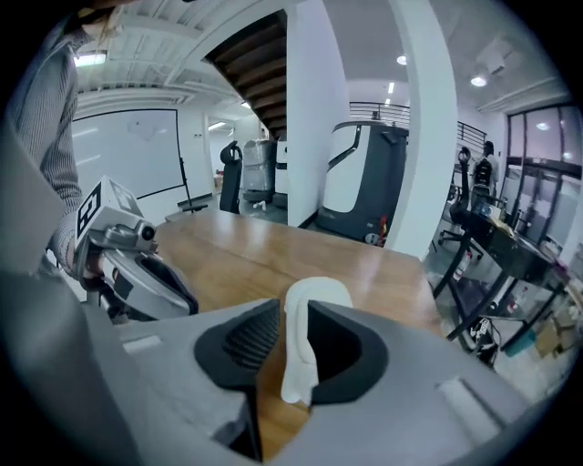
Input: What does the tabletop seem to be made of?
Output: Wood, with a shiny finish
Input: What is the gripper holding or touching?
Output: A smooth white object with a narrow middle is between the gripper's jaws.
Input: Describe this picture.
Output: A gripper's dark jaws are around a white object at a wooden table, with a person holding a device on the left and a bright workspace with a whiteboard, stairs and machines behind.
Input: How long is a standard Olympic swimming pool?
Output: 50 metres
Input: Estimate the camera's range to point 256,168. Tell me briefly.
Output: Around 210.1 cm.
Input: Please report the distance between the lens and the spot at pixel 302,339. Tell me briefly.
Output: About 13.3 cm.
